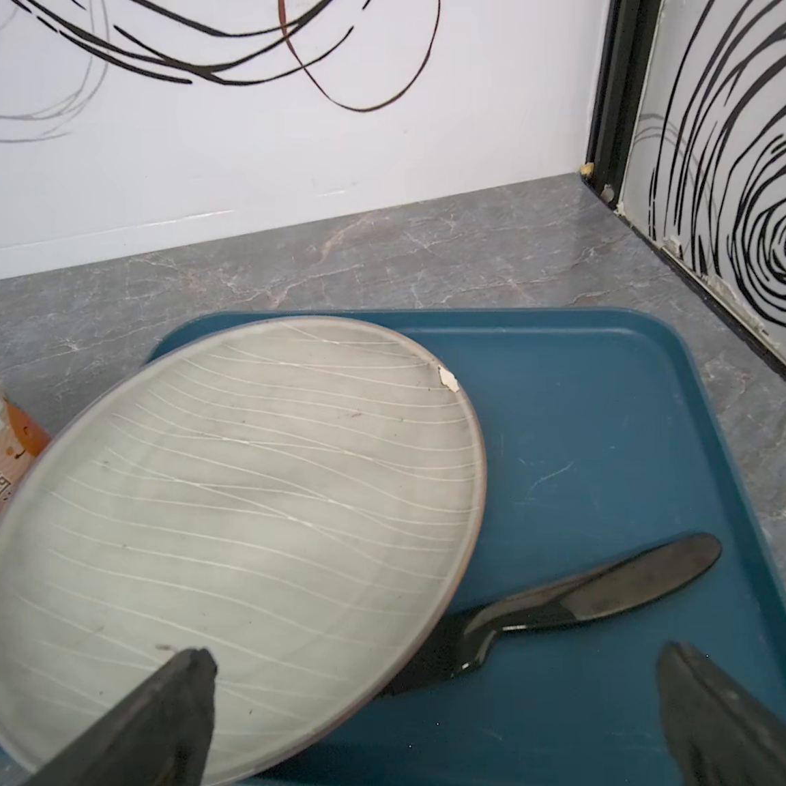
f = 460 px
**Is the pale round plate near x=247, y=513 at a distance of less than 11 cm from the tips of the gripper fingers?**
Nope

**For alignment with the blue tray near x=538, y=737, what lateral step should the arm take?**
Right 3.2 cm

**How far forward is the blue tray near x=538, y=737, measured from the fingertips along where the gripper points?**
2.5 cm

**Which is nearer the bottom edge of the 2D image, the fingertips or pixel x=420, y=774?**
Pixel x=420, y=774

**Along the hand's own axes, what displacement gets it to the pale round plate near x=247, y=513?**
Left 8.4 cm, down 4.1 cm, forward 9.7 cm

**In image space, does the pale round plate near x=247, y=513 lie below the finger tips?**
Nope

